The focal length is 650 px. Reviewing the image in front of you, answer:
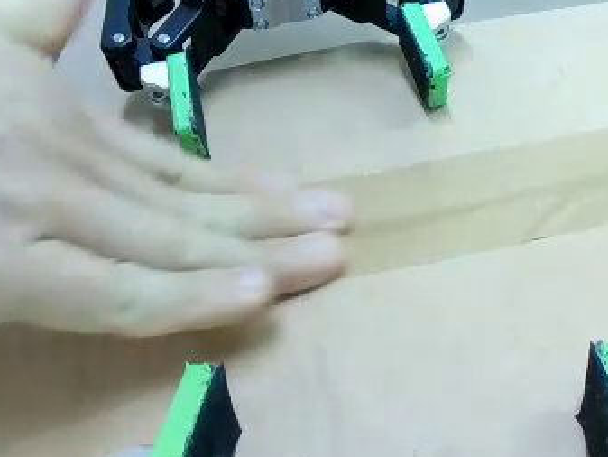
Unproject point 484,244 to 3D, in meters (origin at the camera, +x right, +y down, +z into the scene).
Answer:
(0.050, 0.005, 0.177)

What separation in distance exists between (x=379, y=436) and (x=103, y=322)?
7.1cm

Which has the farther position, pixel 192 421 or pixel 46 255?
pixel 46 255

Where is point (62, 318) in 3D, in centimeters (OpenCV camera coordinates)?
(-5.9, 2.2, 15.1)

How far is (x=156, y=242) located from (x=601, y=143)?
0.148m

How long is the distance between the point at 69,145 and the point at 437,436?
113 mm

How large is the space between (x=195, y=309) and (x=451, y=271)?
68mm

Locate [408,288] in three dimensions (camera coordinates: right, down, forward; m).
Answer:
(0.028, 0.016, 0.172)

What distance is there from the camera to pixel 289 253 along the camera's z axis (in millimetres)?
184

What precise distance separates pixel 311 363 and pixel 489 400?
0.145ft

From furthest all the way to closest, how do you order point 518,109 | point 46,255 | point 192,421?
point 518,109, point 46,255, point 192,421

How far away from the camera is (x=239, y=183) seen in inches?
7.97

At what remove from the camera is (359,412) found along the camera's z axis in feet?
0.484

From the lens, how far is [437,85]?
9.08 inches

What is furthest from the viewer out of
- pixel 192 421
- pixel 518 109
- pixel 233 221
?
pixel 518 109

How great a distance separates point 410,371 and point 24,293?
3.65 inches

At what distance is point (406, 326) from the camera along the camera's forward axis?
6.40 inches

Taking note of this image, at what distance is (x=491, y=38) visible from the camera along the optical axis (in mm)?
269

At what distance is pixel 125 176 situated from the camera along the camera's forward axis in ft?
0.569

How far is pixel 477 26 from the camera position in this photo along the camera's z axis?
0.910 ft

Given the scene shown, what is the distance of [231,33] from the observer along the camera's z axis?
272 mm

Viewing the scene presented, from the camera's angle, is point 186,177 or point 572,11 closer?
point 186,177

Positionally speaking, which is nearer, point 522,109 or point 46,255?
point 46,255
